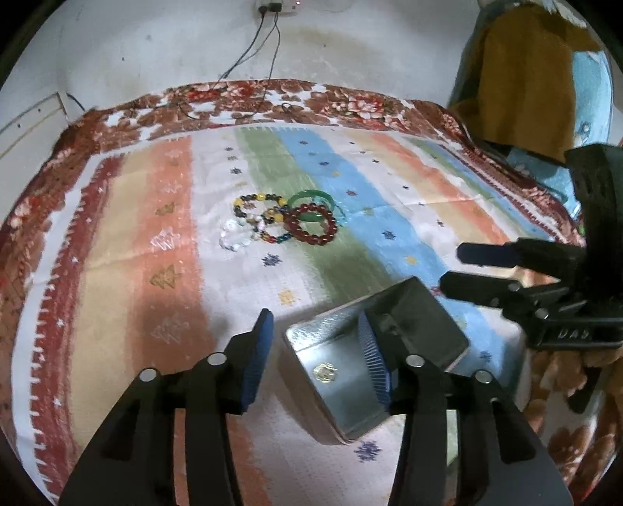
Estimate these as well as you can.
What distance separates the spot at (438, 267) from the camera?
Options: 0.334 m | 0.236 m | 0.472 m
0.334 m
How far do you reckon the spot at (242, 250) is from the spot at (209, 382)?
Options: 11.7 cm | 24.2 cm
24.2 cm
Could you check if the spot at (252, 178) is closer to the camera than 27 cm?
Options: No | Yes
No
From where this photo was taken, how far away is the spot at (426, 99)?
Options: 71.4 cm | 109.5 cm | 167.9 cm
109.5 cm
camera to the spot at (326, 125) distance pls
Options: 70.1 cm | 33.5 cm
70.1 cm
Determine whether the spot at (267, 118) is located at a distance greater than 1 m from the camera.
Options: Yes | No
No
